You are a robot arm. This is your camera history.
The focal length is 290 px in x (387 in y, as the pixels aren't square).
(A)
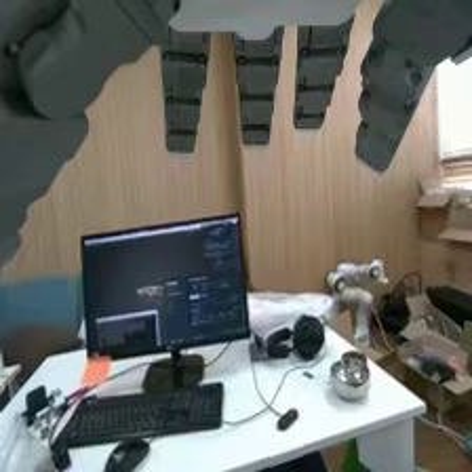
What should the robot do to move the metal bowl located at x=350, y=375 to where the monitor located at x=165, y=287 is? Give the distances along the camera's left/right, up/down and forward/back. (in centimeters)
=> Left by 56.5 cm, up by 16.7 cm, forward by 16.2 cm.
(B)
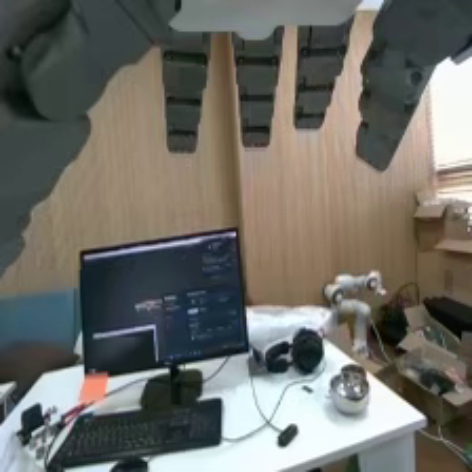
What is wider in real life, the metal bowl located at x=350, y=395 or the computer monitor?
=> The computer monitor.
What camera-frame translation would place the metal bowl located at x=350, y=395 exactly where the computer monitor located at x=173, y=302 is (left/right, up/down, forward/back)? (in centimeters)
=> Left by 52.9 cm, up by 16.3 cm, forward by 18.0 cm.
